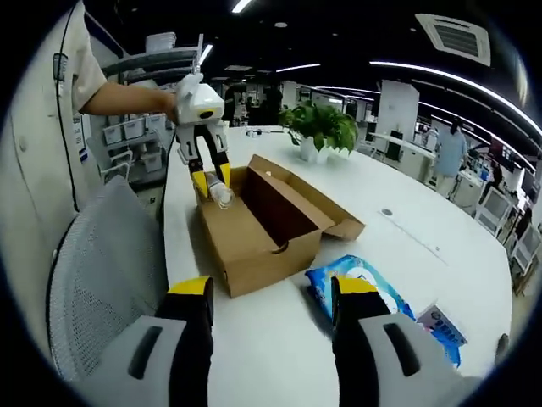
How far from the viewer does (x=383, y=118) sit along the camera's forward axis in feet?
14.313

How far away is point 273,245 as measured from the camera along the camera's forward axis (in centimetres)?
34.8

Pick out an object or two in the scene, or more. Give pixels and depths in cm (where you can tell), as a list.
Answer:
- potted plant [322, 131]: 69.2 cm
- grey mesh chair [102, 271]
- open shoe box [262, 225]: 40.2 cm
- lid [318, 203]: 46.0 cm

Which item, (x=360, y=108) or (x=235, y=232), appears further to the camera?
(x=360, y=108)

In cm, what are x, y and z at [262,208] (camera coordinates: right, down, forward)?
(-2.3, 1.9, 41.9)

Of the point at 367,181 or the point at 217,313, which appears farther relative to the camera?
the point at 367,181

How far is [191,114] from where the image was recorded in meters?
0.226

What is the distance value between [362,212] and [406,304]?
32.2 cm

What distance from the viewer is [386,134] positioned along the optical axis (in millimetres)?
4381

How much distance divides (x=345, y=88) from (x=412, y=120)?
2.563m

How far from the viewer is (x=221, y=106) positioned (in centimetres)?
23.5

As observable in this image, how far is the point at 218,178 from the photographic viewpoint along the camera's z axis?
0.305 meters

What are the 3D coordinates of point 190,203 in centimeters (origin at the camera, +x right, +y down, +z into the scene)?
(-22.7, 0.8, 46.6)

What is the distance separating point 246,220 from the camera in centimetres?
41.0

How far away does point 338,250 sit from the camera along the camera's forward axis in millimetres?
344

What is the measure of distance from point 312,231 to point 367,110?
255.99 inches

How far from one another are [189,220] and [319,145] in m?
0.546

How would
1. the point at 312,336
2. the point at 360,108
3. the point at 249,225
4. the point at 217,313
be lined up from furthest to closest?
the point at 360,108, the point at 249,225, the point at 217,313, the point at 312,336
